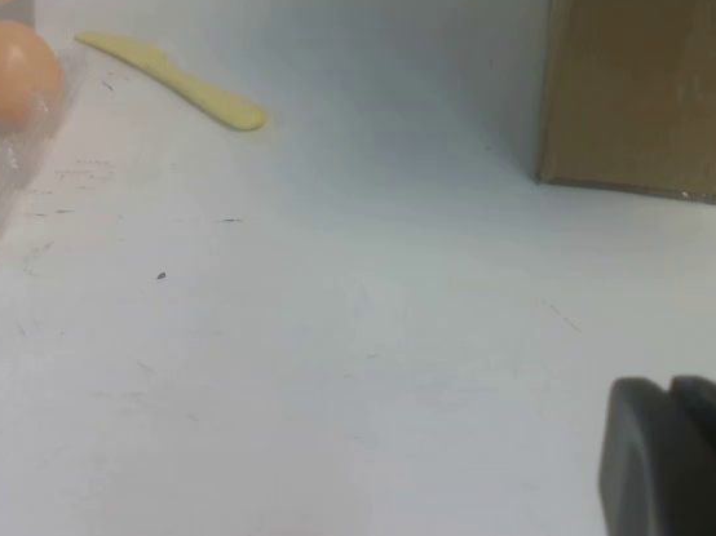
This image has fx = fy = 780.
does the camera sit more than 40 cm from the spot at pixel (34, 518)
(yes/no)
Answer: no
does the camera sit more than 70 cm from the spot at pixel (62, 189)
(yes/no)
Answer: no
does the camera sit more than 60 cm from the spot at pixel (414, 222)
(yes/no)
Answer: no
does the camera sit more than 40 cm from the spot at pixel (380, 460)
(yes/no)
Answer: no
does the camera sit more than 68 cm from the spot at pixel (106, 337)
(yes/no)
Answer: no
